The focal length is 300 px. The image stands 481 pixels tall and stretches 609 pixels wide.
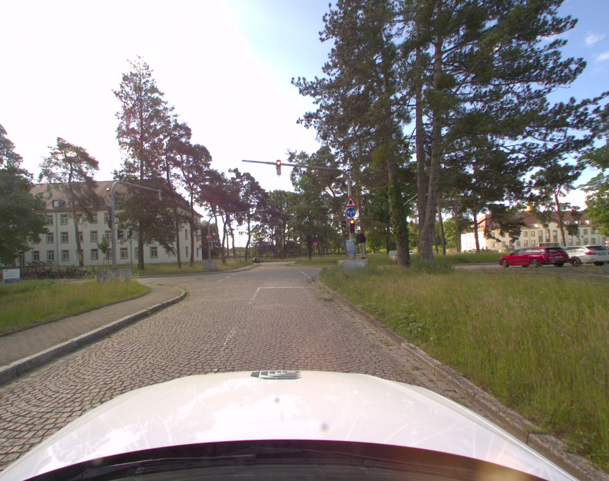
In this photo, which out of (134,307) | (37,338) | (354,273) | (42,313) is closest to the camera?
(37,338)

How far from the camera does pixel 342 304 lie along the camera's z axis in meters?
9.85

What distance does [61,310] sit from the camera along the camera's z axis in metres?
7.52

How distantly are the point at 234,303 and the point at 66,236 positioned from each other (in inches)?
2485

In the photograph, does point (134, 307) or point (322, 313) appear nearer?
point (322, 313)

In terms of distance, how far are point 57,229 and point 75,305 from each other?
62.0m

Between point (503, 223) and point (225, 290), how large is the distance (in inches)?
1627

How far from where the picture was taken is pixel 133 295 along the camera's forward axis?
36.9ft

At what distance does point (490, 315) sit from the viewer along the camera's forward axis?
4.60m

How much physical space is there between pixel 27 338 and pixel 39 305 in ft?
13.4

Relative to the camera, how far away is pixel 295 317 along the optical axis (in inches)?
289

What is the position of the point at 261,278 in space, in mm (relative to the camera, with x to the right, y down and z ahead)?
(-3022, 2571, 20424)

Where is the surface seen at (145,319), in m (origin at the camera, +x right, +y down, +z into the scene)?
(-4.51, 2.20, 8.04)

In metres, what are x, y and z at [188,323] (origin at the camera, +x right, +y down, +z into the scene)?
(-2.75, 1.93, 6.74)

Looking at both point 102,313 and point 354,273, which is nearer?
point 102,313

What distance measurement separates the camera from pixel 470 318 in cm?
481

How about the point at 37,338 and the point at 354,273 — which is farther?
the point at 354,273

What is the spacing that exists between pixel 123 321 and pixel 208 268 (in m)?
27.6

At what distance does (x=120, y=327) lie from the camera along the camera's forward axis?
6.92 meters

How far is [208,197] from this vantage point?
3513cm

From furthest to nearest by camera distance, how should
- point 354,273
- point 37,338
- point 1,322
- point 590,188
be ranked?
point 590,188 → point 354,273 → point 1,322 → point 37,338

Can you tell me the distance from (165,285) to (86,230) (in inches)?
2003

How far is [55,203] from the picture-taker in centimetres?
5626
